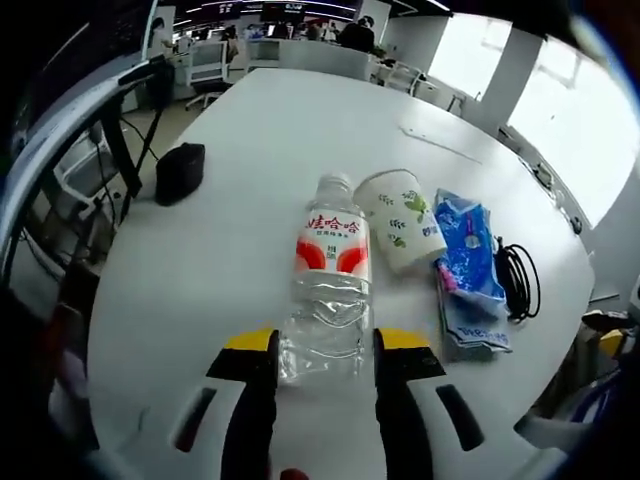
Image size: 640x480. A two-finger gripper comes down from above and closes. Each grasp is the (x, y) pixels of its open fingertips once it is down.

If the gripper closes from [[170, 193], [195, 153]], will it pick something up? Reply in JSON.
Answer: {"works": false, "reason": "too_narrow"}

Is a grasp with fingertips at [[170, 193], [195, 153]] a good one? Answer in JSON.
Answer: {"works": false, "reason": "too_narrow"}

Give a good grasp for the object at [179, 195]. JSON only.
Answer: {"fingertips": [[153, 184], [212, 155]]}

